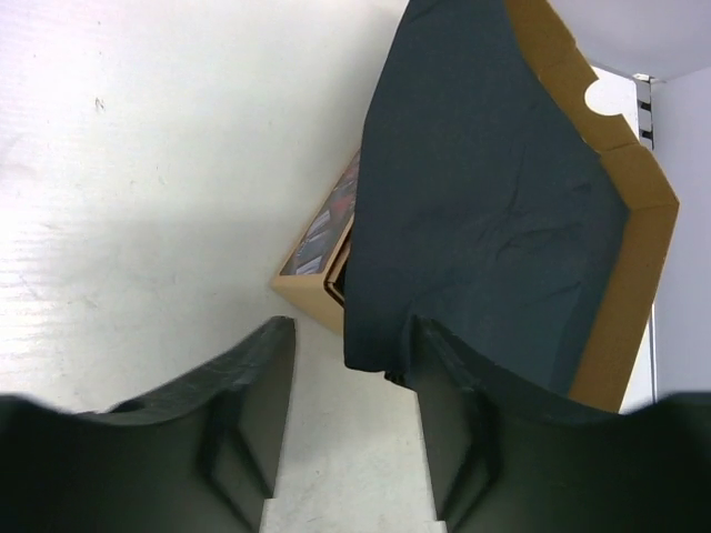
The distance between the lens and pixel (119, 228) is 0.184 m.
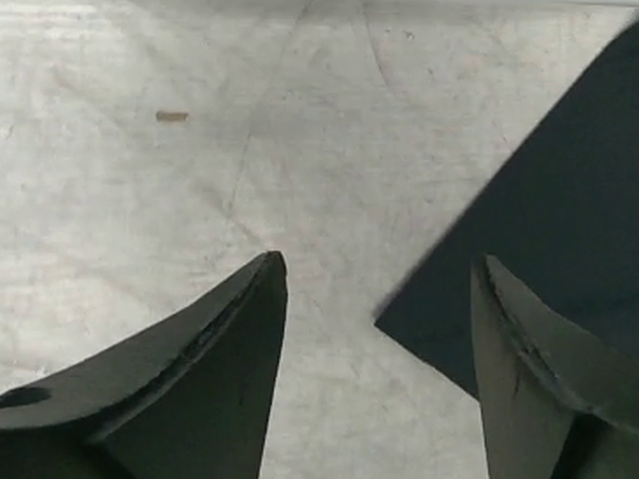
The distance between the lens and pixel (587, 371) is 0.084 m.
